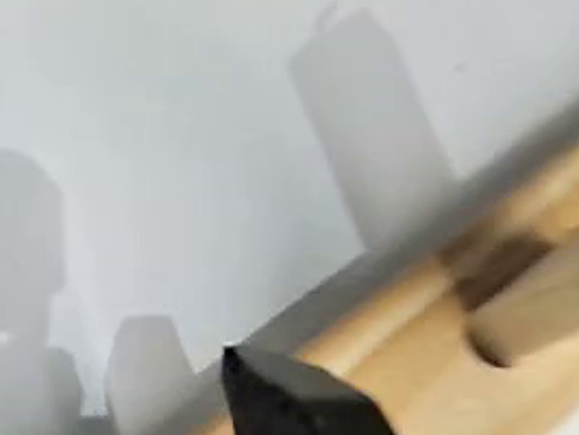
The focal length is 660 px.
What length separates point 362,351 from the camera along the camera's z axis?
12.9 cm

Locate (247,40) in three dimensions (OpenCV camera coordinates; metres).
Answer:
(-0.011, -0.042, 0.168)

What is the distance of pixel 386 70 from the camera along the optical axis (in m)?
0.180

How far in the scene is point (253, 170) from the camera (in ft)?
0.504

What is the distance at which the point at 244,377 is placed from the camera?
9.1cm

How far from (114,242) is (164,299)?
0.052ft

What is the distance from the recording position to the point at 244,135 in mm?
157

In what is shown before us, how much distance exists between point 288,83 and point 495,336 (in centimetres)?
7.3

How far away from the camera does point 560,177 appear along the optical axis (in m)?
0.161

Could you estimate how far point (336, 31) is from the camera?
0.179 metres

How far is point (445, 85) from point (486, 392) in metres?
0.081

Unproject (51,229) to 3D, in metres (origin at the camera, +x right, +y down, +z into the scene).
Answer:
(-0.047, 0.002, 0.129)

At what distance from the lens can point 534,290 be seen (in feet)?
0.425

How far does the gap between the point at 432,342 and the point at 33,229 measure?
0.081 metres

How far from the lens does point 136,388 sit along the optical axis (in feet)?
0.399

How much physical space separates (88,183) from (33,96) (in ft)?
0.076

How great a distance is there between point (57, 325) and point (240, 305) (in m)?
0.038

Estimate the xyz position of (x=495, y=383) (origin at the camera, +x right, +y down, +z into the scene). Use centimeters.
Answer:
(3.8, 3.2, 13.7)
